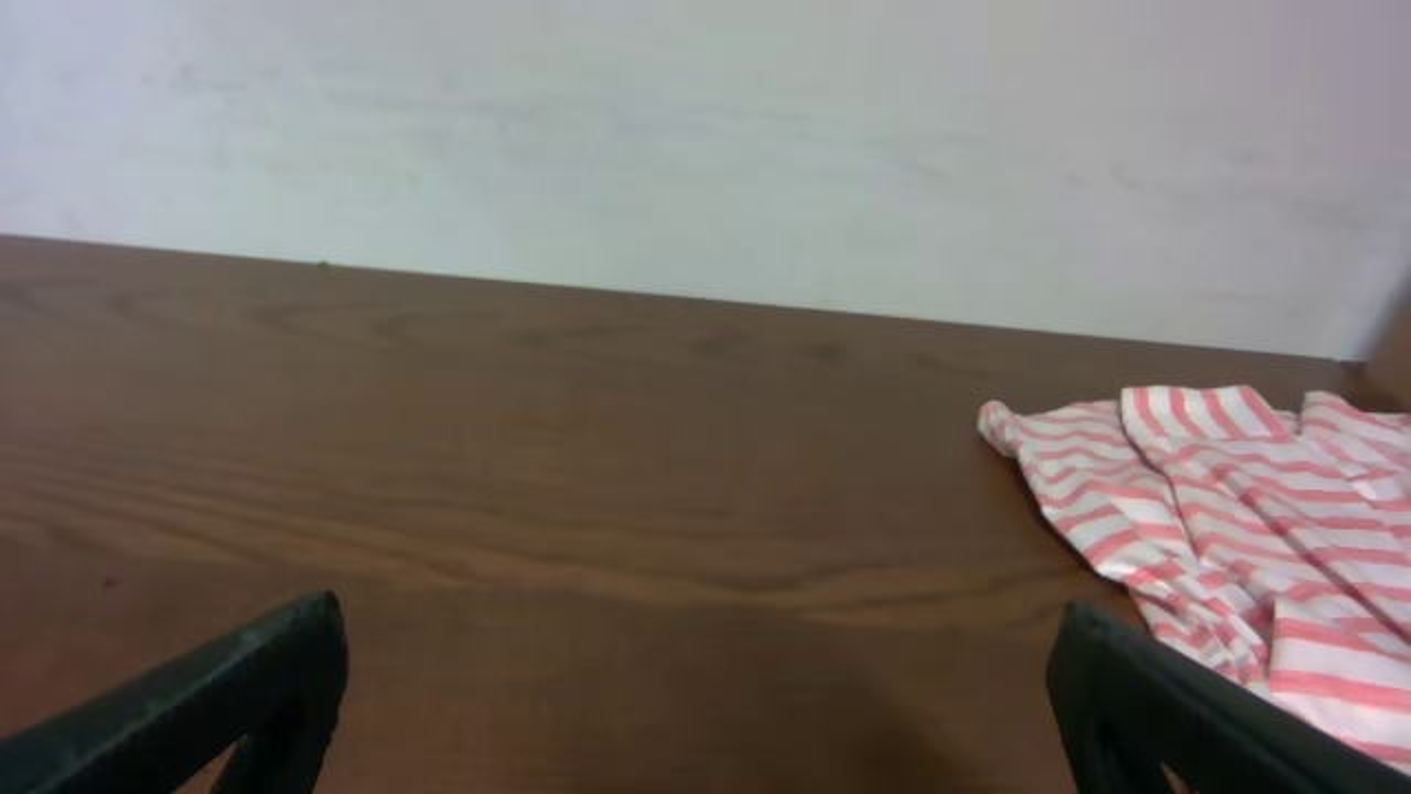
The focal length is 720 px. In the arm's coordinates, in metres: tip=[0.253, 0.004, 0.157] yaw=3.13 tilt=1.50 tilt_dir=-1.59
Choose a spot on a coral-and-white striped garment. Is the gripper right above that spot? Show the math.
Coral-and-white striped garment: pixel (1226, 503)
Going straight down, the gripper lands: below the image
Gap right in the image ≈ 0.296 m
Gap up in the image ≈ 0.249 m
Image right, in the arm's axes = (cos(yaw), sin(yaw)) = (cos(3.13), sin(3.13)) = (-1.000, 0.012)
Image up, in the arm's axes = (-sin(yaw), cos(yaw)) = (-0.012, -1.000)
Move = gap right * image right + gap up * image up = 0.296 * (-1.000, 0.012) + 0.249 * (-0.012, -1.000) = (-0.299, -0.245) m
Goal = tip + move = (0.253, 0.004) + (-0.299, -0.245) = (-0.046, -0.241) m
Length of the move = sqrt((-0.299)^2 + (-0.245)^2) = 0.387 m
Lined up (within 0.02 m)? 0.387 >= 0.02, so no
